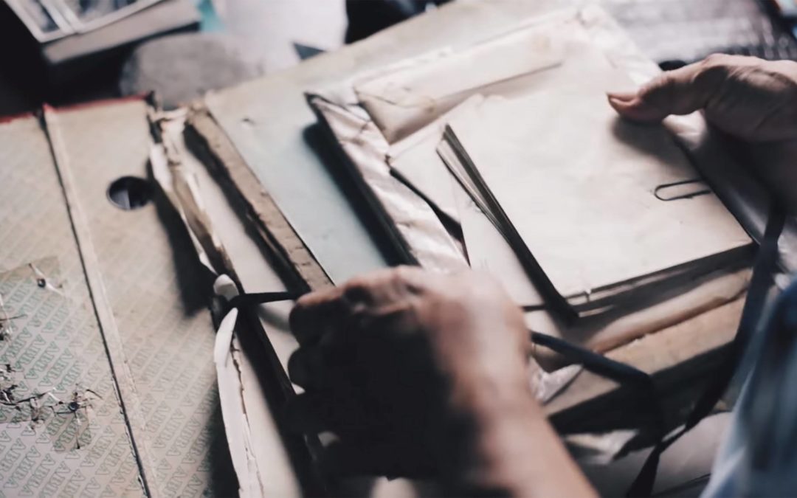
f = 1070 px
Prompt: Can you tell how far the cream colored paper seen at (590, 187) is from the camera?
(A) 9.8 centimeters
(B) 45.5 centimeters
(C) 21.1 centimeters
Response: B

